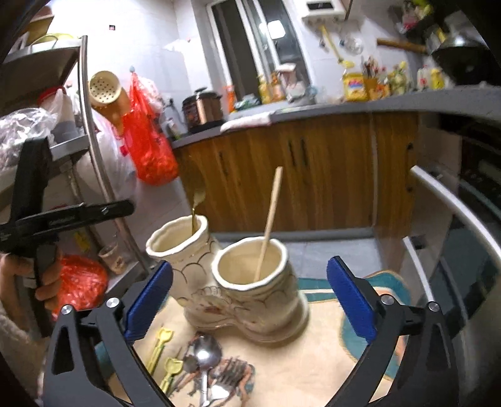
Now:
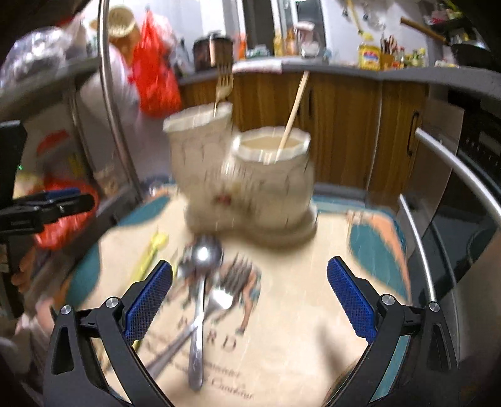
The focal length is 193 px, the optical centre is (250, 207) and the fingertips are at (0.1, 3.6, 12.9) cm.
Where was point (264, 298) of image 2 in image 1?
[258, 389]
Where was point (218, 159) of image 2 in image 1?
[201, 280]
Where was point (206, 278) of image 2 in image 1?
[208, 373]
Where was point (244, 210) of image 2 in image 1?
[234, 319]
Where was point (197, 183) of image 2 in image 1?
[187, 300]
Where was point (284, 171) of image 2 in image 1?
[262, 293]
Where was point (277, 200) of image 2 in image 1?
[261, 314]
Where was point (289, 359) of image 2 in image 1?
out of view
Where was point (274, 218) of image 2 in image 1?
[261, 326]
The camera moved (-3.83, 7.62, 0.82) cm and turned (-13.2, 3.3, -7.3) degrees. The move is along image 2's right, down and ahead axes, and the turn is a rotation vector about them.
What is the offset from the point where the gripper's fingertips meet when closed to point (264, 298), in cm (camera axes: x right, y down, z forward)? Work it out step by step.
In image 1: (258, 389)
Lens distortion: too large to triangulate
Depth: about 17.7 cm
Right of the camera: about 1.4 cm
Down from the camera: about 9.1 cm
Offset = (right, down, depth) - fingertips = (1.4, 9.1, 17.7) - (0.1, 3.6, 12.9) = (1.3, 5.5, 4.8) cm
Is that point where the fingertips would close? no
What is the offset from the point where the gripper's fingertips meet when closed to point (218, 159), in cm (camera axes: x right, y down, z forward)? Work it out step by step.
In image 1: (201, 280)
Lens distortion: too large to triangulate
Depth: about 19.5 cm
Right of the camera: about -3.4 cm
Down from the camera: about -5.0 cm
Offset = (right, down, depth) - fingertips = (-3.4, -5.0, 19.5) - (0.1, 3.6, 12.9) = (-3.5, -8.6, 6.6) cm
Is that point where the fingertips would close? no
